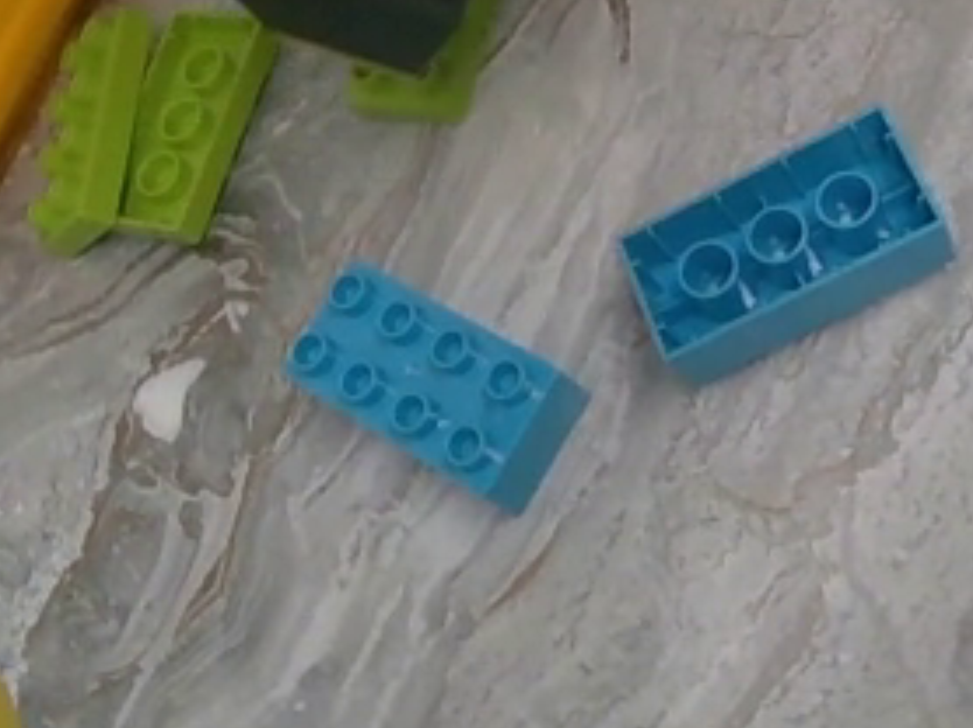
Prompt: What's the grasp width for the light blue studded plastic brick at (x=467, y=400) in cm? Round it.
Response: About 3 cm, judging by the image.

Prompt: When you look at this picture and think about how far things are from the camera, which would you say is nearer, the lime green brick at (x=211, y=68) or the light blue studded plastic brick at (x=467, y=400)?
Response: The light blue studded plastic brick is nearer.

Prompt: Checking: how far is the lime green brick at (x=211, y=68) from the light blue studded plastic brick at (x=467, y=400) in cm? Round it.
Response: Estimated: 14 cm.

